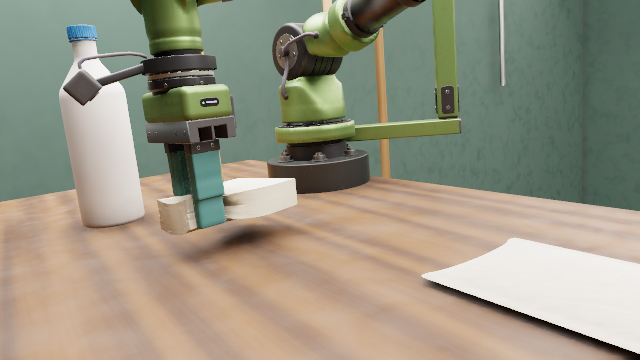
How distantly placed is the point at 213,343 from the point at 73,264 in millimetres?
261

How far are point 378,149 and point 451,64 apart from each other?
46.43 inches

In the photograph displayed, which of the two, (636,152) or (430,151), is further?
(636,152)

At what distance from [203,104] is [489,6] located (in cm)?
215.6

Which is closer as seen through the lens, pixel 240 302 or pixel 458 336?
pixel 458 336

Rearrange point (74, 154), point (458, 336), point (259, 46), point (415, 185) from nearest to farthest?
point (458, 336), point (74, 154), point (415, 185), point (259, 46)

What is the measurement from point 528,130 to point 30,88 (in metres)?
2.26

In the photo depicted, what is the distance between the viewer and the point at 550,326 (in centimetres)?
27.8

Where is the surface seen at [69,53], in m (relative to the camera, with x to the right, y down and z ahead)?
(-0.668, -0.337, 1.259)

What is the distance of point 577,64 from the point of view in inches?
107.17

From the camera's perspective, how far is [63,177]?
4.196 ft

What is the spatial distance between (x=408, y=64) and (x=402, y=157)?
0.39 meters

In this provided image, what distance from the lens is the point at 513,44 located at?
2360 mm

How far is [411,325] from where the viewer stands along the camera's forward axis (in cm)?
29.4

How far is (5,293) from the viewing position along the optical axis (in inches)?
16.36

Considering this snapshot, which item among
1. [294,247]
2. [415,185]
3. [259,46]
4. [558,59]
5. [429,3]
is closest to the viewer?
[294,247]

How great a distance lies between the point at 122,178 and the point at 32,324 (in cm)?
29.6

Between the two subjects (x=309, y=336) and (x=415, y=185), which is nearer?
(x=309, y=336)

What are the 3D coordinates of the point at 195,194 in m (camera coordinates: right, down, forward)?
(-0.118, 0.014, 0.447)

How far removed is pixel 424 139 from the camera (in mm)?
2062

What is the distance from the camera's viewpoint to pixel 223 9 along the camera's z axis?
1489mm

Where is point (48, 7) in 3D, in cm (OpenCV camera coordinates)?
(-70.3, -44.7, 122.2)

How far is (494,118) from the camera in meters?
2.33
